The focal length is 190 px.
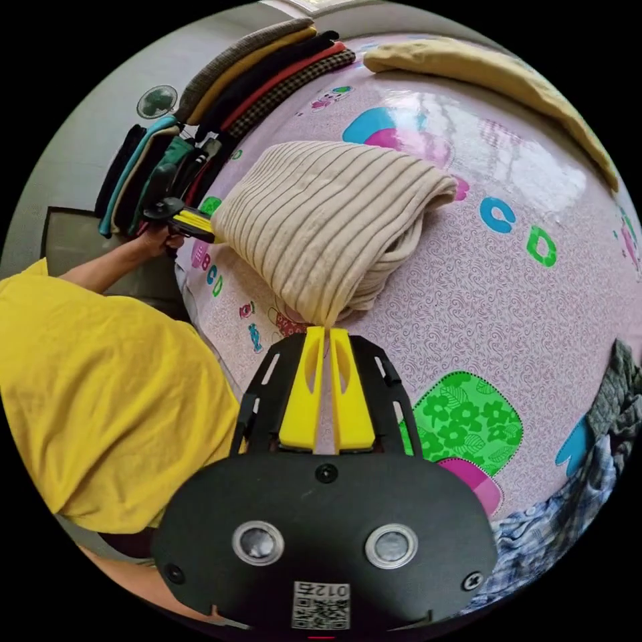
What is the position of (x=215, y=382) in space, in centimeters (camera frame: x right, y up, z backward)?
(-19.3, -10.1, -30.1)

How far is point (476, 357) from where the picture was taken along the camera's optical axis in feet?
0.529

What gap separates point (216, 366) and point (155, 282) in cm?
279.1

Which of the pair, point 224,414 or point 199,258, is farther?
point 199,258

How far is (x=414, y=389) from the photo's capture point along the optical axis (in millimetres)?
194

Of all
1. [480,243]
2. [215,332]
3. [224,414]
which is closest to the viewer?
[480,243]

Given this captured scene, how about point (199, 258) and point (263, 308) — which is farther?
point (199, 258)

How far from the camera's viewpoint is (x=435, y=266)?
0.187 meters

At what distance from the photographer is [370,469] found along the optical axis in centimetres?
4.4

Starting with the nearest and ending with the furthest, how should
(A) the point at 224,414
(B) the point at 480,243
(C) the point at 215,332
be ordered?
1. (B) the point at 480,243
2. (A) the point at 224,414
3. (C) the point at 215,332

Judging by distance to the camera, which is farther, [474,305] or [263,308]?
[263,308]

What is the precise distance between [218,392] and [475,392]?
38.3 cm

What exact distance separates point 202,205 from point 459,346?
2.717 feet

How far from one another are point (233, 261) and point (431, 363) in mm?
420

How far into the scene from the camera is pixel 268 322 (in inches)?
12.22

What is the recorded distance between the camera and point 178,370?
0.237 meters

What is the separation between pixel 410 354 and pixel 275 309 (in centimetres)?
21.6

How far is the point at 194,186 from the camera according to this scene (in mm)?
558

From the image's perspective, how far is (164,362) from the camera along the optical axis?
8.64 inches

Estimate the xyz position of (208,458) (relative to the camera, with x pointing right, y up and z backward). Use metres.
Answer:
(-0.168, -0.197, -0.210)

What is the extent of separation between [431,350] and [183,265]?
75.5 centimetres

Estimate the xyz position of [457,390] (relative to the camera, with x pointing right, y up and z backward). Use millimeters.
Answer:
(153, -71, -170)

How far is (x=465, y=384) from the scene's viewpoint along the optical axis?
0.544ft
